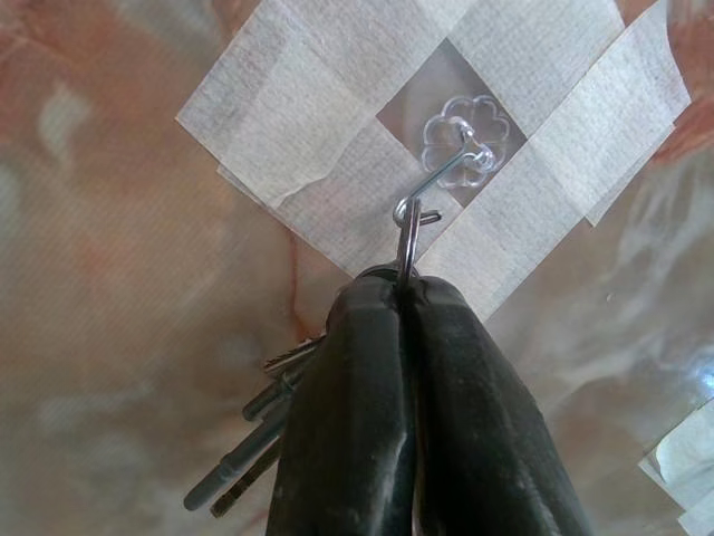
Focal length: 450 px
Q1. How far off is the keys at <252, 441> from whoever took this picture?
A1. Approx. 11.5 cm

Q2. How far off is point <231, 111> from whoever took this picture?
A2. Approx. 10.1 cm

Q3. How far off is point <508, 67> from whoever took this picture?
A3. Approx. 11.4 cm

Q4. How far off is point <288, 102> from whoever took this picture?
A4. Approx. 10.4 cm

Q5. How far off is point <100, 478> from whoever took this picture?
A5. Approx. 12.0 cm

